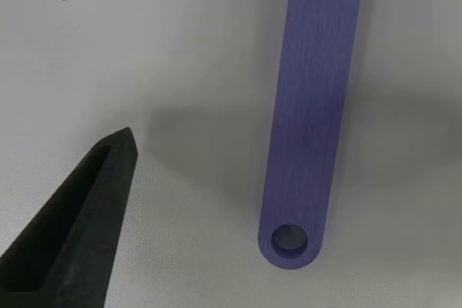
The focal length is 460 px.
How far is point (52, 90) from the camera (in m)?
0.13
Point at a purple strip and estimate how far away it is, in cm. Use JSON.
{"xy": [311, 102], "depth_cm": 12.1}
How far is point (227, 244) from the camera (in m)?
0.14
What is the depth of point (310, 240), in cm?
12.8
